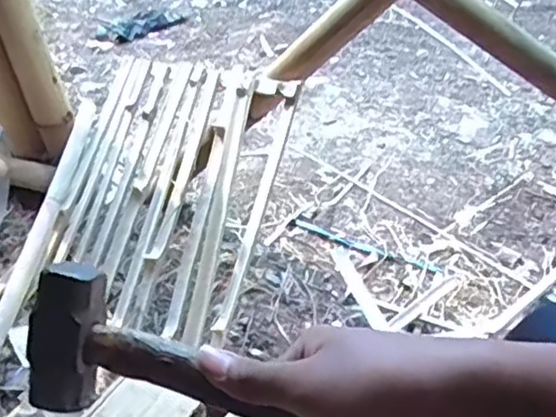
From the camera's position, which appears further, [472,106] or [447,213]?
[472,106]

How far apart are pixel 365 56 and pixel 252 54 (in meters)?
0.334

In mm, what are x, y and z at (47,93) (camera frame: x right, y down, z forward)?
(-456, -227, 1325)

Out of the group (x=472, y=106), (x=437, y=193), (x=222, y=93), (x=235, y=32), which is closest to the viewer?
(x=222, y=93)

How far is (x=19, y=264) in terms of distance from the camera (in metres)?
1.157

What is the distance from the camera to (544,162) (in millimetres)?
1424

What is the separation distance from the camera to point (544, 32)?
1937 mm

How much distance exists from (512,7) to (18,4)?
1.584 m

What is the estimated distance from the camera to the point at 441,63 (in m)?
1.836

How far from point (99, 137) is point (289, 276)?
0.449m

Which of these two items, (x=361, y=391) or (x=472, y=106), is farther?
(x=472, y=106)

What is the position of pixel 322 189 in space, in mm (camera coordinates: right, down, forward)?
(98, -40, 1430)

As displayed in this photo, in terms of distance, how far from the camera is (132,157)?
1.200m

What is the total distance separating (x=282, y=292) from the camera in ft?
3.925

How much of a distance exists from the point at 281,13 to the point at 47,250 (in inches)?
52.76

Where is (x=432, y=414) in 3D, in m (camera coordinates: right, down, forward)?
(0.074, 0.099, 0.315)

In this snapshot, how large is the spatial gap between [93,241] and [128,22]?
46.47 inches

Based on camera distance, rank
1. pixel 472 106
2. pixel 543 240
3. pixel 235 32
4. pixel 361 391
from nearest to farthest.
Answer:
pixel 361 391, pixel 543 240, pixel 472 106, pixel 235 32

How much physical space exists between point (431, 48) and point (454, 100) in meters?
0.263

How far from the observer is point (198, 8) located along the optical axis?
2313 mm

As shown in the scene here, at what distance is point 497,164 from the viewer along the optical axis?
56.64 inches

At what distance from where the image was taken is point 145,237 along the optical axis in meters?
1.129

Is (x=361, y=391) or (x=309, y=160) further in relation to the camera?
(x=309, y=160)
